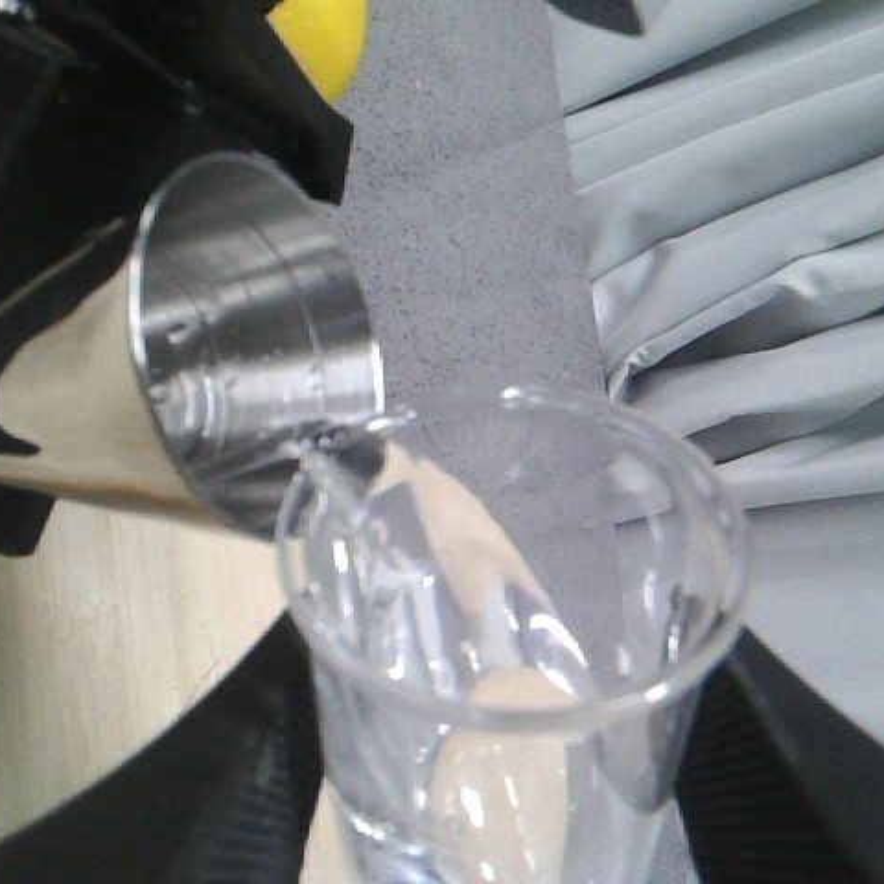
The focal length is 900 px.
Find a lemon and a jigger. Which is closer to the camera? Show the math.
Lemon: pixel (323, 32), depth ≈ 25.5 cm
Jigger: pixel (216, 336), depth ≈ 12.9 cm
Depths: 12.9 < 25.5
Answer: jigger
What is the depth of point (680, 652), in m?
0.101
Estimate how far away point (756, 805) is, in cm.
8.5
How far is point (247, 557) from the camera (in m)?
0.279
